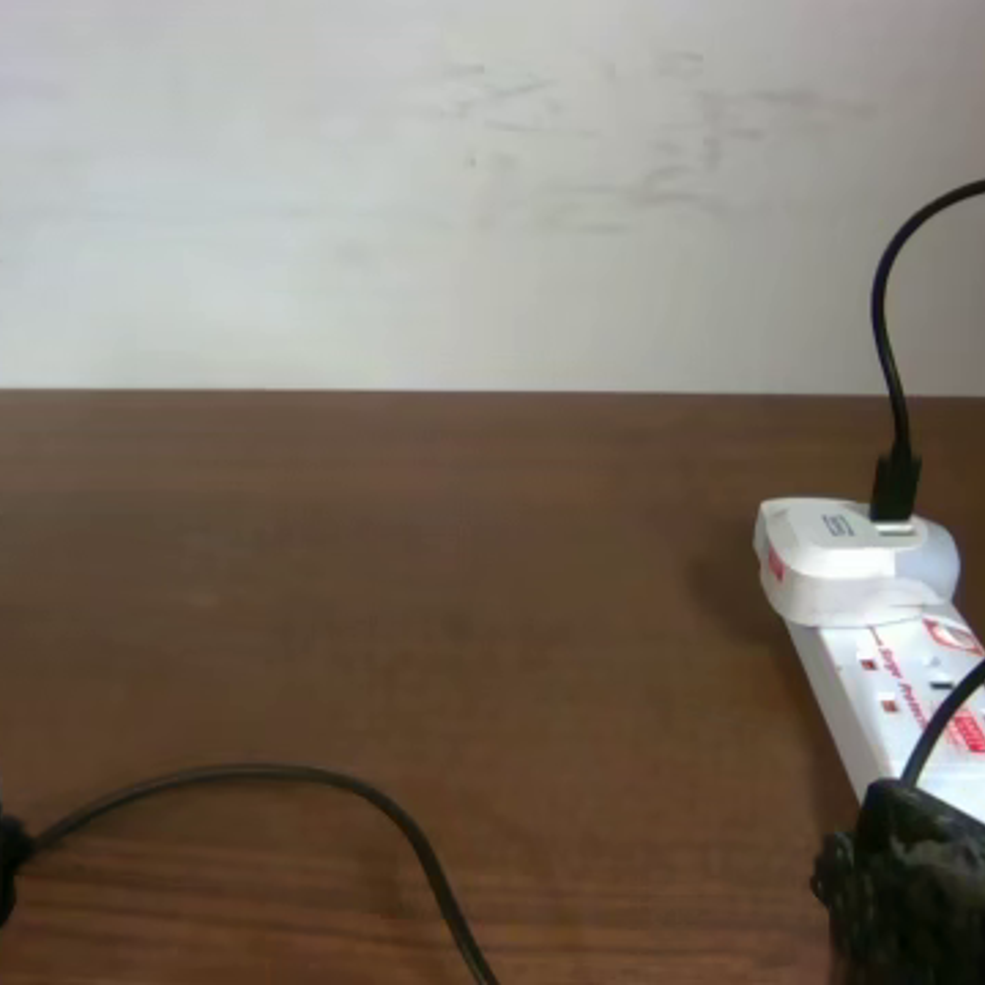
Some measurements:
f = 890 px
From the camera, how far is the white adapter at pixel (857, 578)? The image puts the white adapter at pixel (857, 578) at a depth of 33.7 cm.
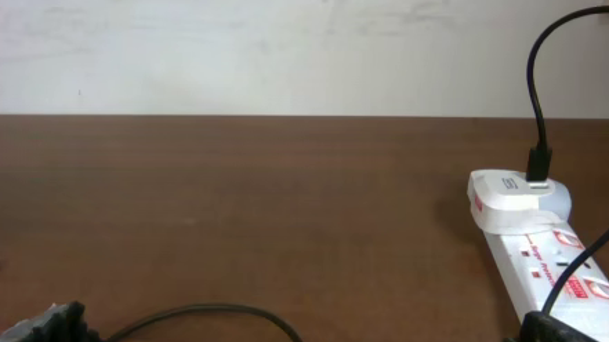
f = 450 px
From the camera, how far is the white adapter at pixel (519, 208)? The image puts the white adapter at pixel (519, 208) at a depth of 33.7 cm.
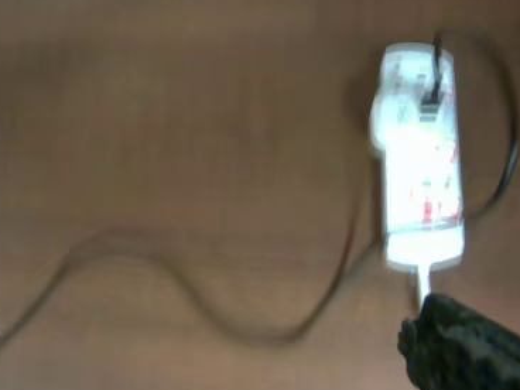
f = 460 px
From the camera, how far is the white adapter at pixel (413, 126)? The image puts the white adapter at a depth of 40.5 cm.
